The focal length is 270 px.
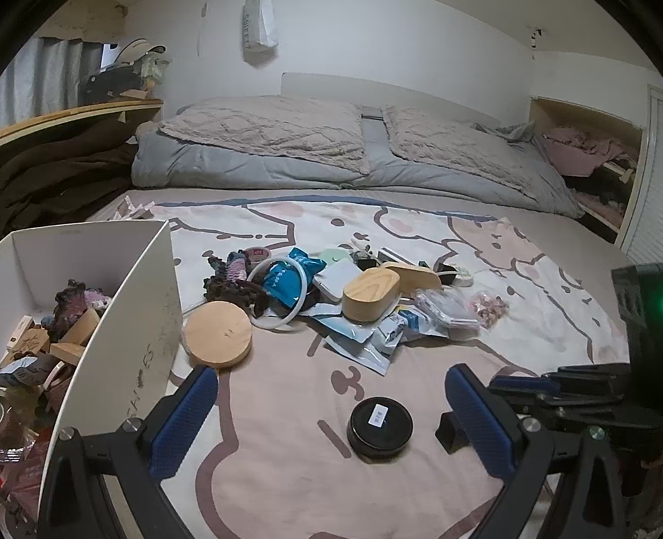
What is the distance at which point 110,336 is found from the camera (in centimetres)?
10.8

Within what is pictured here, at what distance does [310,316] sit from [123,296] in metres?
0.192

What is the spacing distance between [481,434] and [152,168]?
2.951 ft

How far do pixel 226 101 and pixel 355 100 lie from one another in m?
0.560

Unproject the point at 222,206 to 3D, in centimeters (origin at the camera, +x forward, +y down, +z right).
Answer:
(50.5, -12.9, -21.5)

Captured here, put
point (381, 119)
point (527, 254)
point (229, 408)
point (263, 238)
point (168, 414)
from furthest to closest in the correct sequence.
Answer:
1. point (381, 119)
2. point (527, 254)
3. point (263, 238)
4. point (229, 408)
5. point (168, 414)

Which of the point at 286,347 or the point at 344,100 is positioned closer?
the point at 286,347

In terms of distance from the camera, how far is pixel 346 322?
272 mm

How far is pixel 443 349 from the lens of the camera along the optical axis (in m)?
0.264

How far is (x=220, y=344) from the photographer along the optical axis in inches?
8.95

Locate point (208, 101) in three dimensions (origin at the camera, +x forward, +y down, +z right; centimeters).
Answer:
(82.2, -65.3, -46.2)

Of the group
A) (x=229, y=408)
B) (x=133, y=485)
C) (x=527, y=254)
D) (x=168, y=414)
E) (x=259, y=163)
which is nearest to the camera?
(x=133, y=485)

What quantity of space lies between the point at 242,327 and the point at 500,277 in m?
0.405

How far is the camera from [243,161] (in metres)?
0.730

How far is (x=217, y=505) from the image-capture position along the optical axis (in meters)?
0.115

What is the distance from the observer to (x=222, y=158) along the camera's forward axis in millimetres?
711

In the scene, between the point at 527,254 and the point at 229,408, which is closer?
the point at 229,408

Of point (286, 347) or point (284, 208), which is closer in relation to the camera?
point (286, 347)

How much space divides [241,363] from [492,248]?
1.772 feet

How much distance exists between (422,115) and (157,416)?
1190 millimetres

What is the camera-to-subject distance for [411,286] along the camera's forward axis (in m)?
0.339

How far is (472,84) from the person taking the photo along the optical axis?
103.5 cm

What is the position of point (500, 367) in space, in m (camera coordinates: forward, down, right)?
(0.238, 0.102, 0.182)
